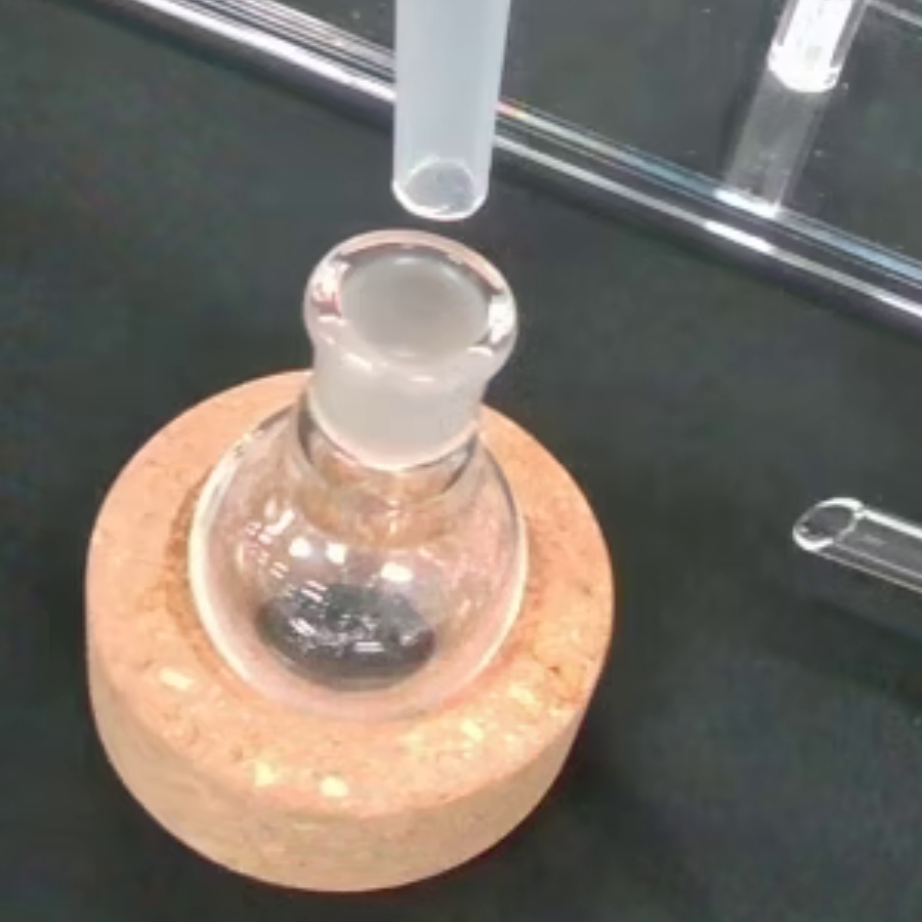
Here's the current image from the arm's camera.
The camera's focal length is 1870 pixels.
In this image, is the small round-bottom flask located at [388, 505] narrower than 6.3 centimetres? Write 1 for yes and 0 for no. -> 1
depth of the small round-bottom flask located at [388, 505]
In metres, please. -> approx. 0.255 metres
